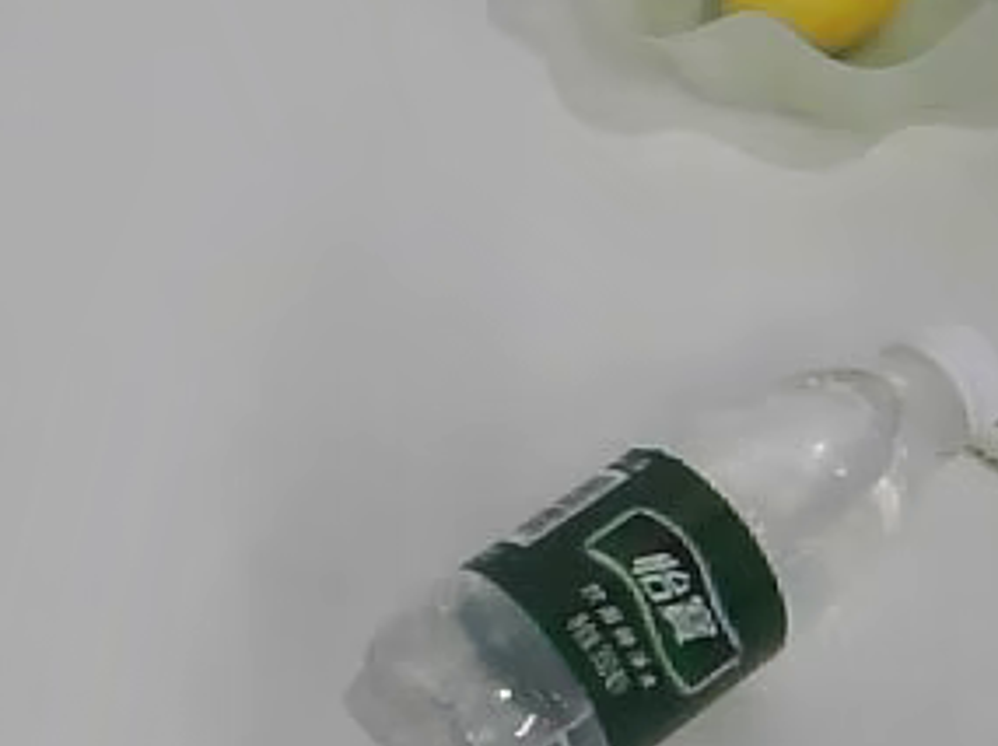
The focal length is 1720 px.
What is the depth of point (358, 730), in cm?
41.1
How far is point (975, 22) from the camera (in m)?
0.493
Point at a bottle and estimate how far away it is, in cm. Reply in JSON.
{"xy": [642, 593], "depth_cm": 36.9}
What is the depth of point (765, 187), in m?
0.539
